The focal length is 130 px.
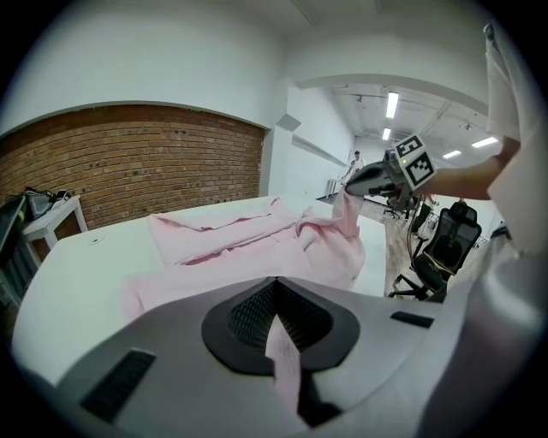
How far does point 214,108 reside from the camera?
38.03 inches

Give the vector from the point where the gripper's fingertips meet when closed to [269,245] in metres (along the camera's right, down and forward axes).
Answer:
(-0.018, 0.015, 0.172)

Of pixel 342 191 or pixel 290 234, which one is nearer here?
pixel 342 191

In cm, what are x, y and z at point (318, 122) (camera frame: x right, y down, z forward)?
(98.0, -204.7, 241.4)

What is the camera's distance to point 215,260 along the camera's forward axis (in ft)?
0.712

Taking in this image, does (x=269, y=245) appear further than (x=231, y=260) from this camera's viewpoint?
Yes

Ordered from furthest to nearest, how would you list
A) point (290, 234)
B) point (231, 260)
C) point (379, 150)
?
1. point (379, 150)
2. point (290, 234)
3. point (231, 260)

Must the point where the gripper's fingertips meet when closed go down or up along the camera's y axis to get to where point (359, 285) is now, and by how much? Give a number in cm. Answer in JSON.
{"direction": "down", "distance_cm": 7.9}

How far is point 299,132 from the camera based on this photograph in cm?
205.7

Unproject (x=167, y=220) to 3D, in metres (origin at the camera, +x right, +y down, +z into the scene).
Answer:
(-0.285, 0.014, 0.289)

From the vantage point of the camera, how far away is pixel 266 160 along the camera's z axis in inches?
69.15

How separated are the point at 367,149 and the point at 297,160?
5.067 meters

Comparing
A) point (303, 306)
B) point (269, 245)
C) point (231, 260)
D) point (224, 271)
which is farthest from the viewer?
point (269, 245)

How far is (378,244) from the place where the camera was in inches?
13.90

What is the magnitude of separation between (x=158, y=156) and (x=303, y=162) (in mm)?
2568

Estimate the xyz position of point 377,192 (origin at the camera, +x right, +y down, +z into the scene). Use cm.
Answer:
(22.0, -4.9, 23.0)

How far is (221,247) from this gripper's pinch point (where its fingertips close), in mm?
174

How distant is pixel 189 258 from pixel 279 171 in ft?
6.099

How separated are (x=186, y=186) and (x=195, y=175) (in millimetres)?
146

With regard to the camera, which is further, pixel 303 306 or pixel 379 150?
pixel 379 150

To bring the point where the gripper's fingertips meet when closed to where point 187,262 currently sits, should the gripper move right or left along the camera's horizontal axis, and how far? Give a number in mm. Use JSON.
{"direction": "left", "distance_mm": 157}

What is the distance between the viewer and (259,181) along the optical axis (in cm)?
192.7

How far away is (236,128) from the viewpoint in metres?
1.344

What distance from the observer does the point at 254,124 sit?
55.63 inches

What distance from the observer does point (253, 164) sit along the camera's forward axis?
5.670ft

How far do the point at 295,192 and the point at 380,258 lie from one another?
265.4cm

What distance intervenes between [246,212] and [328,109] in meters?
3.678
